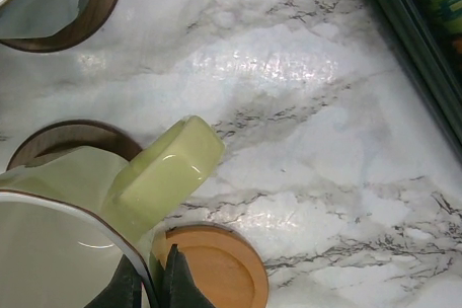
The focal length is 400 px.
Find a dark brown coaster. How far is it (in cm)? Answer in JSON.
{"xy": [66, 140], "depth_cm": 21.5}
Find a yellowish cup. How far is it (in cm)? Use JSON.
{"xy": [20, 257], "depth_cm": 17.2}
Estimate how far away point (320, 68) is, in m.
0.214
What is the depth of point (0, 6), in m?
0.092
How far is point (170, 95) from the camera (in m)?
0.215
